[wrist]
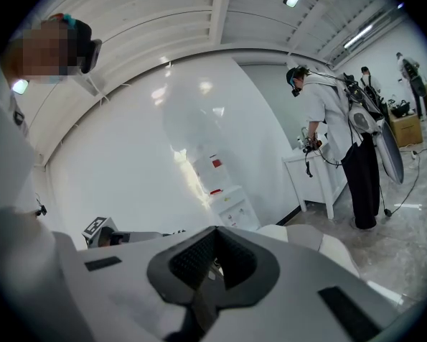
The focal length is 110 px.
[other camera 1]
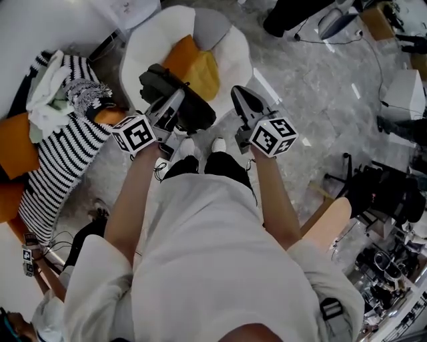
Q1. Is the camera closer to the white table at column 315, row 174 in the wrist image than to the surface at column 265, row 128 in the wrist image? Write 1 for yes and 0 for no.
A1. 1

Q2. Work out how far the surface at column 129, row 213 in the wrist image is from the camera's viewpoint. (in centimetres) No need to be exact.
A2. ~99 cm

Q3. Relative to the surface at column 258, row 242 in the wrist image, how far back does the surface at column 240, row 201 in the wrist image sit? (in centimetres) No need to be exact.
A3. ~72 cm

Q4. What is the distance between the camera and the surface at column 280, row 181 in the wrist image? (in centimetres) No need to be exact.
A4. ~117 cm

